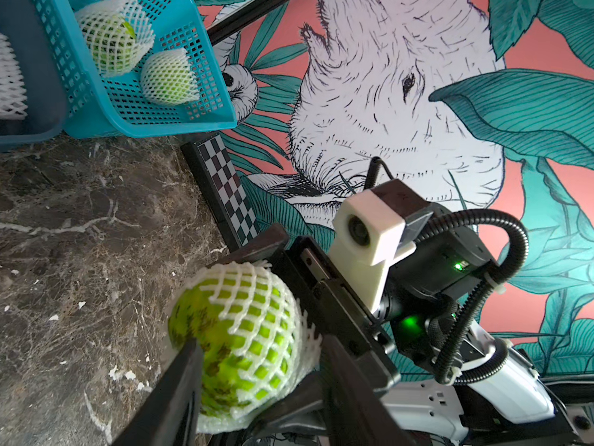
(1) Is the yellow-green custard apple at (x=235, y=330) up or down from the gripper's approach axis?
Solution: down
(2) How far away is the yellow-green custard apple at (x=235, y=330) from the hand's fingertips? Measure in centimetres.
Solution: 4.8
